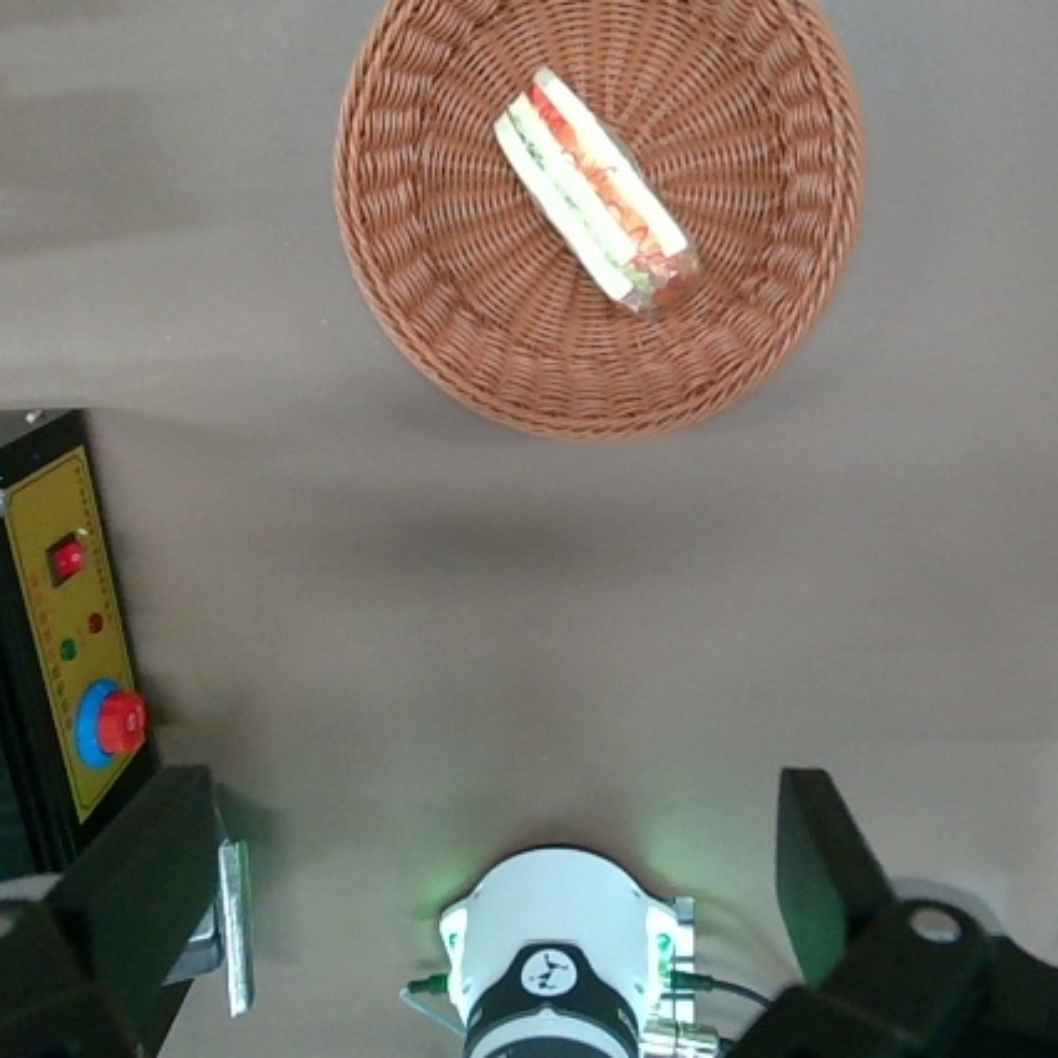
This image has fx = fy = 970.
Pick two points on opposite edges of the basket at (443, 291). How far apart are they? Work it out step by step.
Actual span ≈ 29.1 cm
Edge pixels: (336, 163), (863, 163)
Span in pixels = 863 - 336 = 527 px
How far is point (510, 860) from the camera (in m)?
0.730
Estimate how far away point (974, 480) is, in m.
0.640
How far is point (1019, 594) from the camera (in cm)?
66.5
